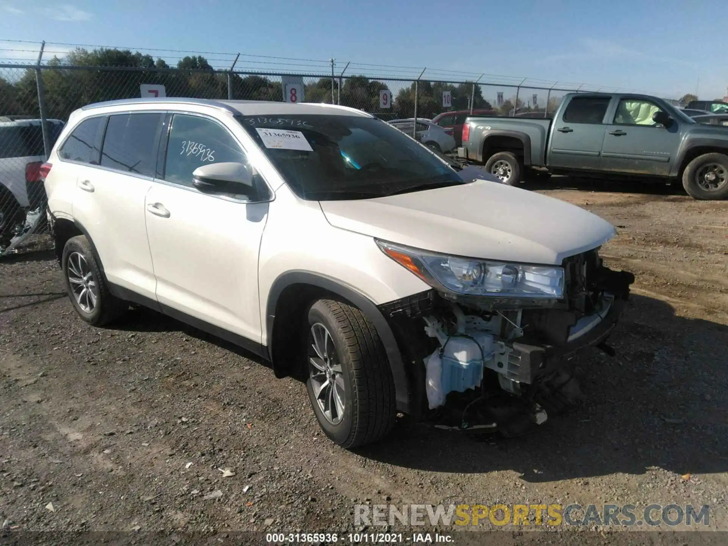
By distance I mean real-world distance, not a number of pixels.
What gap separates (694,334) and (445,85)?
1501 centimetres

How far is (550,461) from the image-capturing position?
10.1 ft

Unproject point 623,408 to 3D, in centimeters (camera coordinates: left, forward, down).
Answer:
(-158, 356, 83)

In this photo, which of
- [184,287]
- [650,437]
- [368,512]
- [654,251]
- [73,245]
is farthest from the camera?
[654,251]

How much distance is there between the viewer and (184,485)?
293 cm

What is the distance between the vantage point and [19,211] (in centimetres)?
811

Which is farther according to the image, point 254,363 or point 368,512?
point 254,363

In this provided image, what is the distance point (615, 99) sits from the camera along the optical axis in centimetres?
1103

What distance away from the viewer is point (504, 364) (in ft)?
8.82

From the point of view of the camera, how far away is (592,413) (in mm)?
3520

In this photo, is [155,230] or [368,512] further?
[155,230]

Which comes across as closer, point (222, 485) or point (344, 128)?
point (222, 485)

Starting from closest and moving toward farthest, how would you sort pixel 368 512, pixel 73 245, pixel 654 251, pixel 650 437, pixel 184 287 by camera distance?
pixel 368 512, pixel 650 437, pixel 184 287, pixel 73 245, pixel 654 251

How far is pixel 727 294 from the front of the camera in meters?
5.43

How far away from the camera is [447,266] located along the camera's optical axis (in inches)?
105

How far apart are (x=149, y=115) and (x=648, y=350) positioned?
13.3ft

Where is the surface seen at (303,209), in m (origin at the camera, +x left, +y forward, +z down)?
(0.33, 3.16, -0.35)

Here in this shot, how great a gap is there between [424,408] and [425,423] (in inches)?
3.8

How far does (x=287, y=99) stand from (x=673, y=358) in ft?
28.0

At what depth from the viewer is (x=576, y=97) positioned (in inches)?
451

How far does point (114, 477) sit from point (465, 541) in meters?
1.80

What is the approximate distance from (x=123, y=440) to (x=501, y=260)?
2354 mm

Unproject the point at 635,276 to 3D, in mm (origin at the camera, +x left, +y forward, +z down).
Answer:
(-2792, 5996, 37)
